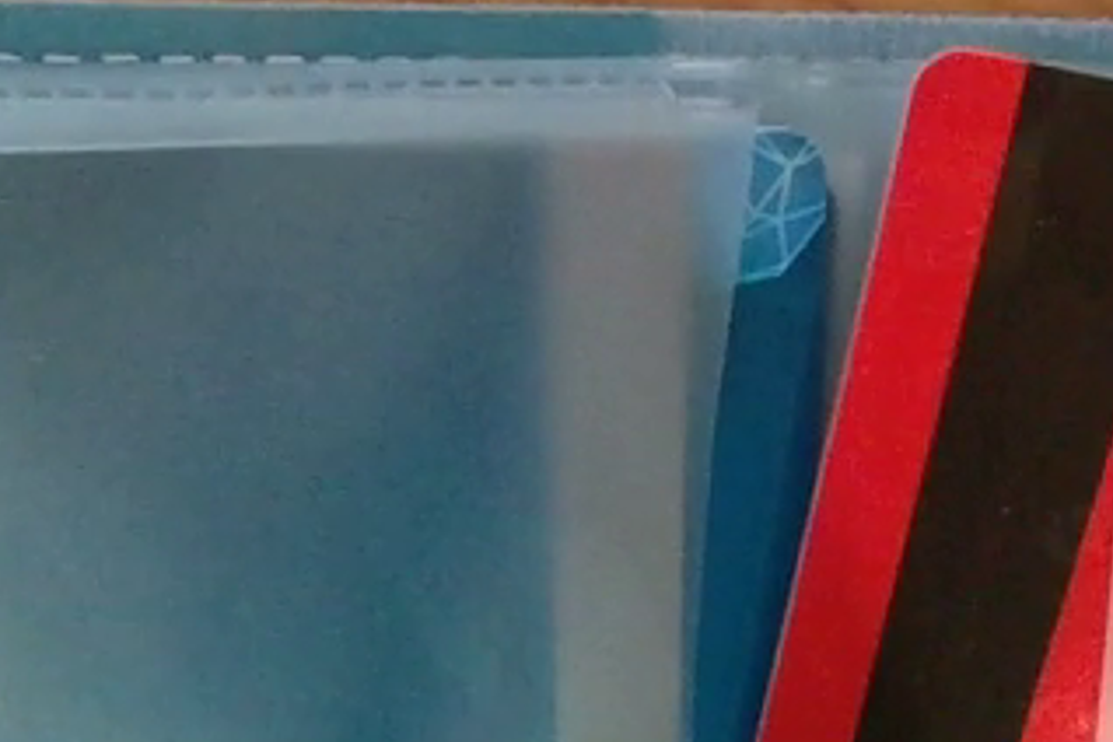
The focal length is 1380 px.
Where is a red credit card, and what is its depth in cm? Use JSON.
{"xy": [939, 649], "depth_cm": 9.0}
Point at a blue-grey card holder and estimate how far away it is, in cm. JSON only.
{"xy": [169, 386], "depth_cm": 8.3}
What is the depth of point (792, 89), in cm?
8.5
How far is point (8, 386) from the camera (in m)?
0.082
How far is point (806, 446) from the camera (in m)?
0.089
